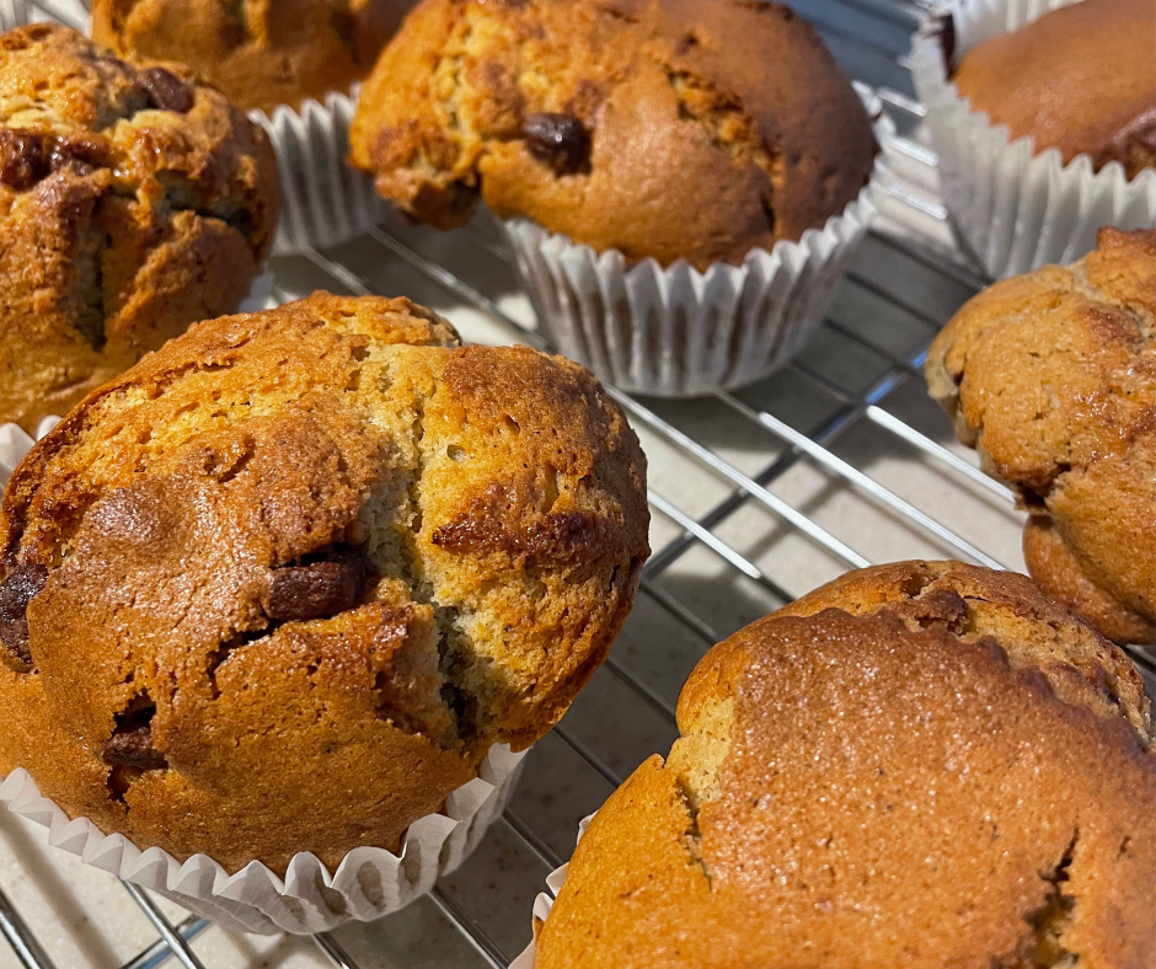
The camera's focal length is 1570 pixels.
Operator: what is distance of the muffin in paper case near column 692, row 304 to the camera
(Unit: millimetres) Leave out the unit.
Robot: 255
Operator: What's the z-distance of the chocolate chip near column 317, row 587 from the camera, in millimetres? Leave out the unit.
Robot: 184
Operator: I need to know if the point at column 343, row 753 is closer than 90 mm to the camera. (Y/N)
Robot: N.
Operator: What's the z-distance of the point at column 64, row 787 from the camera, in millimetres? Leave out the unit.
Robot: 194
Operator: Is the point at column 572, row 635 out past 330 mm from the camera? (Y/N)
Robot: N.
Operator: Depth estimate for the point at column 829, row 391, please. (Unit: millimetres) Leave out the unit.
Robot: 281
